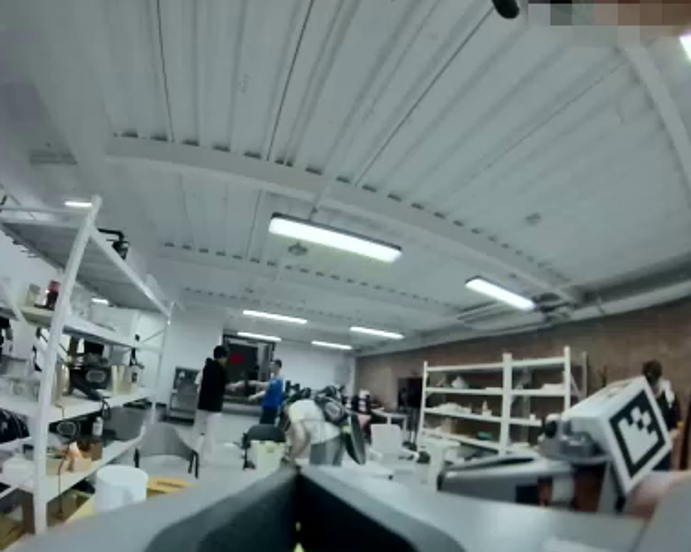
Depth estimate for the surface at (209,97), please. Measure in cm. 154.3 cm
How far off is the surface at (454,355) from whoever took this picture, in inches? 207.1 in
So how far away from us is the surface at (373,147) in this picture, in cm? 198.6 cm
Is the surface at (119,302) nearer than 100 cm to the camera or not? No
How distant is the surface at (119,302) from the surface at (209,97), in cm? 209.4 cm
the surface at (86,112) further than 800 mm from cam Yes
